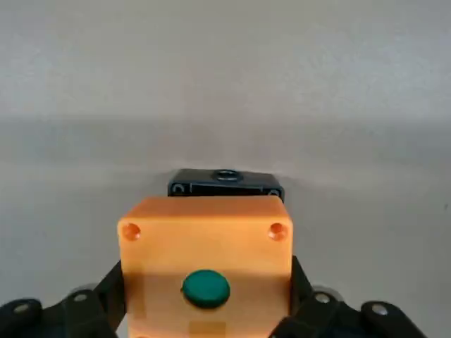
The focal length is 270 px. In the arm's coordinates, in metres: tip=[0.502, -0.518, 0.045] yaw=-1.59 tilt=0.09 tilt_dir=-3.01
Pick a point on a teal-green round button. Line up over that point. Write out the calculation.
Teal-green round button: pixel (206, 288)
Going straight down, the gripper lands at: (212, 261)
Gap right in the picture: about -0.001 m
Gap up in the picture: about 0.006 m (measured parallel to the ground, though from here the point appears below the landing spot)
Picture right, in the arm's axes = (cos(yaw), sin(yaw)) = (cos(-1.59), sin(-1.59)) = (-0.019, -1.000)
Picture up, in the arm's axes = (-sin(yaw), cos(yaw)) = (1.000, -0.019)
Move = gap right * picture right + gap up * picture up = -0.001 * (-0.019, -1.000) + 0.006 * (1.000, -0.019) = (0.006, 0.001) m
Target = tip + move = (0.502, -0.518) + (0.006, 0.001) = (0.508, -0.517) m
Length of the move = sqrt(0.006^2 + 0.001^2) = 0.006 m
Lined up already (within 0.02 m)? 0.006 < 0.02, so yes
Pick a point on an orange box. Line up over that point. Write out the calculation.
Orange box: pixel (238, 237)
Going straight down, the gripper lands at: (212, 261)
Gap right in the picture: about 0.013 m
Gap up in the picture: about 0.030 m
Picture right, in the arm's axes = (cos(yaw), sin(yaw)) = (cos(-1.59), sin(-1.59)) = (-0.019, -1.000)
Picture up, in the arm's axes = (-sin(yaw), cos(yaw)) = (1.000, -0.019)
Move = gap right * picture right + gap up * picture up = 0.013 * (-0.019, -1.000) + 0.030 * (1.000, -0.019) = (0.030, -0.014) m
Target = tip + move = (0.502, -0.518) + (0.030, -0.014) = (0.532, -0.532) m
Length of the move = sqrt(0.030^2 + (-0.014)^2) = 0.033 m
Lined up already (within 0.02 m)? 0.033 >= 0.02, so no
